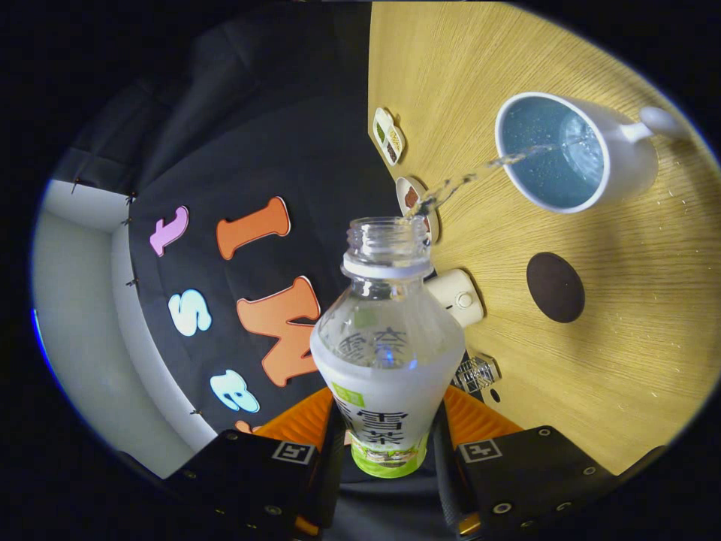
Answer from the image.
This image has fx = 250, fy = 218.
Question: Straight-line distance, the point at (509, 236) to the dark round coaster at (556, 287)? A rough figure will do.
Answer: 11 centimeters

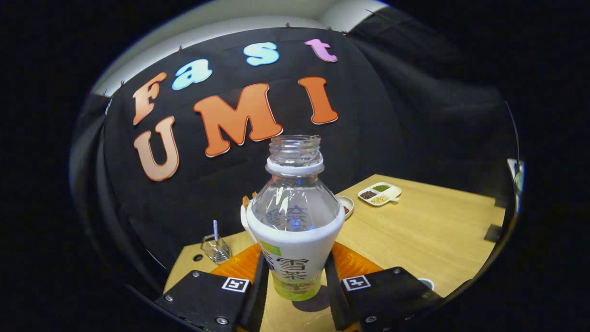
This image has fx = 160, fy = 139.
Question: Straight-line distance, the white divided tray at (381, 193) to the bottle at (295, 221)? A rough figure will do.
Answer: 61 centimeters

